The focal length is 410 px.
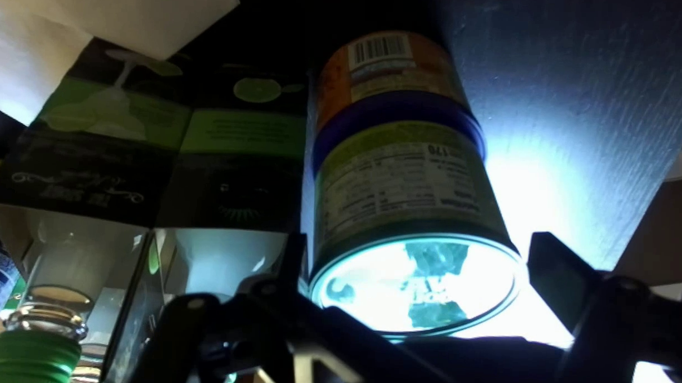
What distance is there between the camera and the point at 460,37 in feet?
0.686

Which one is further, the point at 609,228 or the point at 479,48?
the point at 609,228

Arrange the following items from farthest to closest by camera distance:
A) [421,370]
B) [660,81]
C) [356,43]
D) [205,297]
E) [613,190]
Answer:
[613,190] → [660,81] → [356,43] → [205,297] → [421,370]

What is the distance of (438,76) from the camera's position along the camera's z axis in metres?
0.178

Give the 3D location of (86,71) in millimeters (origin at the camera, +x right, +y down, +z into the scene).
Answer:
(-119, -56, 192)

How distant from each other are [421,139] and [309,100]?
3.62 inches

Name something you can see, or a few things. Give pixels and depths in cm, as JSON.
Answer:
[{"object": "green-lidded small container", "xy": [396, 184], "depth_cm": 14.0}, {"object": "dark table", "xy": [541, 66], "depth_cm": 22.2}]

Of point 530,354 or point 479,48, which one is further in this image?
point 479,48

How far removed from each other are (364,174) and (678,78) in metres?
0.208

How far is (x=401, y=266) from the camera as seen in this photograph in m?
0.142

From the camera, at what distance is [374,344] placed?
85 millimetres

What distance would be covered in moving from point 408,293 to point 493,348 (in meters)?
0.063

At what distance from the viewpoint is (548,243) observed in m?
0.146

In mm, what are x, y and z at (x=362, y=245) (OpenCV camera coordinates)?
(7, 18, 131)

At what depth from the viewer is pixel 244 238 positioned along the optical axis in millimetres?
165

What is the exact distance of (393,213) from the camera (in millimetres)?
133

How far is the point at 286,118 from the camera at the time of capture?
208 millimetres

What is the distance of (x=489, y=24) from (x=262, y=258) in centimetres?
15.8
